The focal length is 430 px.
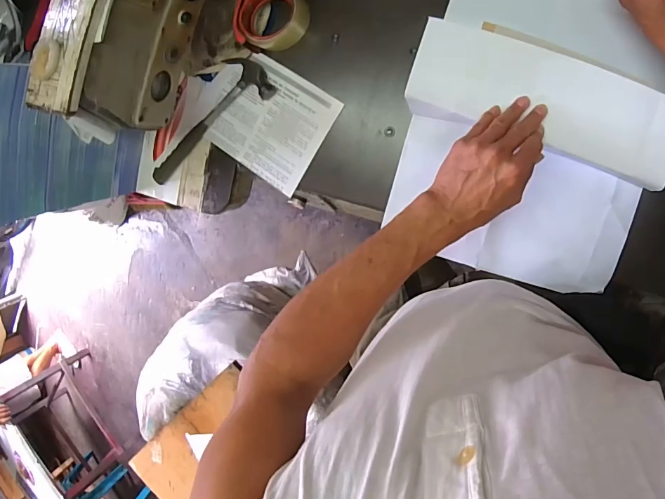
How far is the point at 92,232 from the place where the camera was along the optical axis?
2.072 m

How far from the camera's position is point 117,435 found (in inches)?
85.91

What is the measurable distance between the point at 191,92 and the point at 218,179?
0.503ft

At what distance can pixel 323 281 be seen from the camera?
405 millimetres

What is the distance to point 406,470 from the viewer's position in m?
0.212

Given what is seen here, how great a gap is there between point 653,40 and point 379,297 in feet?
1.350

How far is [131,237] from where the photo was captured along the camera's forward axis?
196.3 centimetres

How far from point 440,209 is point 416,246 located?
0.045 metres

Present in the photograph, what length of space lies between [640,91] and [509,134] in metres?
0.176

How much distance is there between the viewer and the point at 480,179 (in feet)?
1.292

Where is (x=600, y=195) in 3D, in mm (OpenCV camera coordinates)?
(336, -73, 469)

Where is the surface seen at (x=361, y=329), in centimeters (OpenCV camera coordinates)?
(2.6, 7.4, 39.7)

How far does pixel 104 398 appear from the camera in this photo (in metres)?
2.315

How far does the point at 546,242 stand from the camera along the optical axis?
51.6cm

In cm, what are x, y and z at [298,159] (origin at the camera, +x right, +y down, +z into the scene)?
(-5.1, -12.6, 60.7)

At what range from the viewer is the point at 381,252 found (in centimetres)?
40.7
